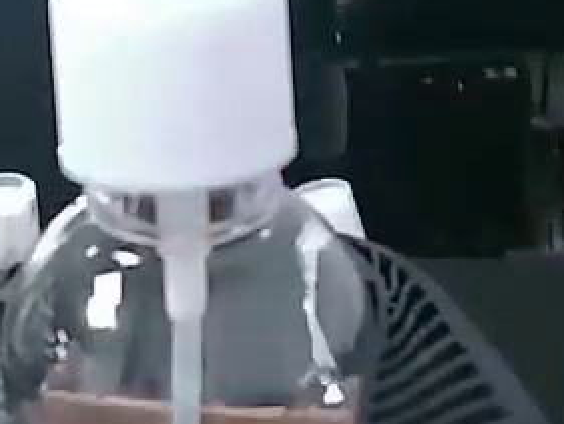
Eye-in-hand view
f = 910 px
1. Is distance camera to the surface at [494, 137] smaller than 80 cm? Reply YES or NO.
NO.
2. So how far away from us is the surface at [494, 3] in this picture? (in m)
About 1.693 m.
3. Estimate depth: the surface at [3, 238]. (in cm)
About 28.0 cm.
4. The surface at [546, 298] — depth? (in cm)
About 42.0 cm.
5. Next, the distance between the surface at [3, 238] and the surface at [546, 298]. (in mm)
About 249 mm.
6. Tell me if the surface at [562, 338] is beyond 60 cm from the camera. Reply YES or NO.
NO.
